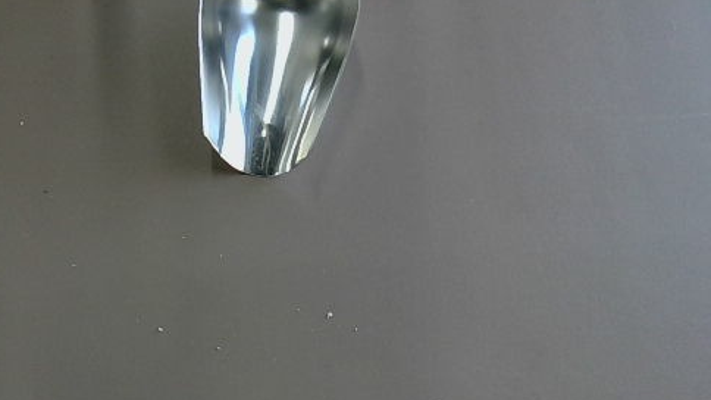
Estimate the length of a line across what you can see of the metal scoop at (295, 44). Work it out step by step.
Real size ≈ 9.2 cm
Endpoints: (199, 44), (350, 44)
Size in the image = 350 - 199 = 151 px
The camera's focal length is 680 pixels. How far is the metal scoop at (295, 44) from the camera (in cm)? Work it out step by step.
Depth = focal length · real size / size in the image = 680 · 9.2 / 151 = 41.4 cm
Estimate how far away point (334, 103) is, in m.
0.436
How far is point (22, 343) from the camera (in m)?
0.410
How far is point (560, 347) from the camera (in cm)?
39.8
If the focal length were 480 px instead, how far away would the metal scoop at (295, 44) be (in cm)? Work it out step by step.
Depth = focal length · real size / size in the image = 480 · 9.2 / 151 = 29.2 cm
